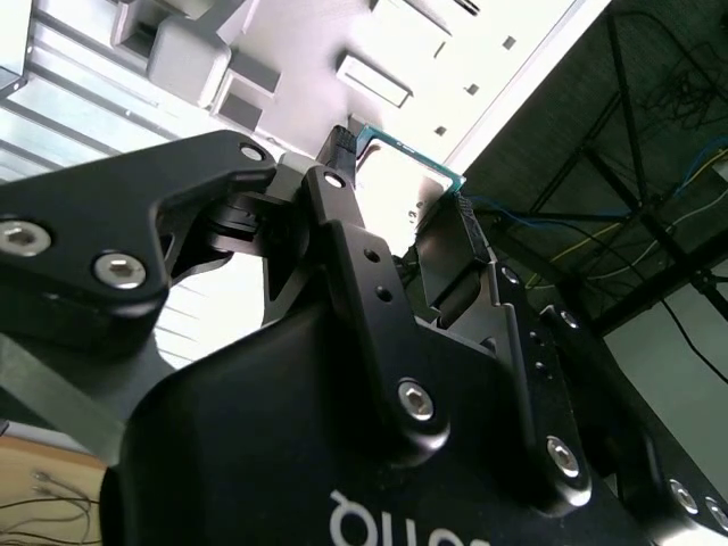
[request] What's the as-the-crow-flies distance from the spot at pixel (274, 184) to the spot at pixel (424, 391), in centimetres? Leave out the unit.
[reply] 6.7
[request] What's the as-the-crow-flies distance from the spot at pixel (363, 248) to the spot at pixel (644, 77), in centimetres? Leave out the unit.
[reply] 137.8
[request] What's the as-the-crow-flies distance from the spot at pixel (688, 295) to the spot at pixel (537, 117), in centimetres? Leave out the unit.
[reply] 60.1
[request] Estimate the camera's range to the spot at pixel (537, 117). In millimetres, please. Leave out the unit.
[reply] 1202
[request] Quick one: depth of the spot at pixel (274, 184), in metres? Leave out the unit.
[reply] 0.113
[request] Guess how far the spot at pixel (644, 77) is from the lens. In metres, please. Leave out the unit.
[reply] 1.151
